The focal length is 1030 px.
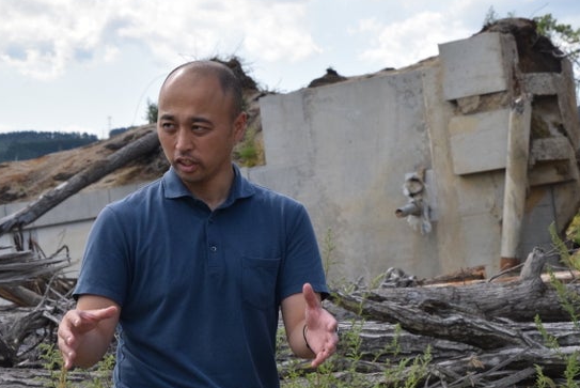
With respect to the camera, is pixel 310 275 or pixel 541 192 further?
pixel 541 192

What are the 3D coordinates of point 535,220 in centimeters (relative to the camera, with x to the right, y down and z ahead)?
(289, 31, 1206)

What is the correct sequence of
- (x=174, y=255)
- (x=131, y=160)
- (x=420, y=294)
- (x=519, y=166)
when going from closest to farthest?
(x=174, y=255) < (x=420, y=294) < (x=519, y=166) < (x=131, y=160)

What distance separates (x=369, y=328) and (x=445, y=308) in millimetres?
429

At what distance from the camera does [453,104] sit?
12.0 metres

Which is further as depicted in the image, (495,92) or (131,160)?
(131,160)

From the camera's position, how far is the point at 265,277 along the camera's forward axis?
9.14 ft

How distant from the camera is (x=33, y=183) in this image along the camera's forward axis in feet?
52.6

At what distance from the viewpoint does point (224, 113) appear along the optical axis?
2807 mm

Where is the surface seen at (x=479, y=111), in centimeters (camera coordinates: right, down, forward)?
(218, -95, 1181)

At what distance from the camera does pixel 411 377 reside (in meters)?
4.49

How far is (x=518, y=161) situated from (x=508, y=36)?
5.08 feet

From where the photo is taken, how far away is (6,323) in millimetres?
6865

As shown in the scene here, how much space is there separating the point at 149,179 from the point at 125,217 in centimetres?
1177

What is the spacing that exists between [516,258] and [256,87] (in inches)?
239

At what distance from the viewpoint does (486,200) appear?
11876mm

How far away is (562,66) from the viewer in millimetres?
12884

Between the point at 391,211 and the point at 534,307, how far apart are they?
601 centimetres

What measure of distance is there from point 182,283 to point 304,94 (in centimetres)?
1042

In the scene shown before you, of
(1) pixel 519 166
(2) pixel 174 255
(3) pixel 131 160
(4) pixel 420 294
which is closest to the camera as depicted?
(2) pixel 174 255

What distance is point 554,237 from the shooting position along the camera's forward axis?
4.53 metres

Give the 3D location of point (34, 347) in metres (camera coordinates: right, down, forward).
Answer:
(-1.62, 0.98, 6.57)

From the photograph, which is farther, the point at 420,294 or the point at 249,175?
the point at 249,175
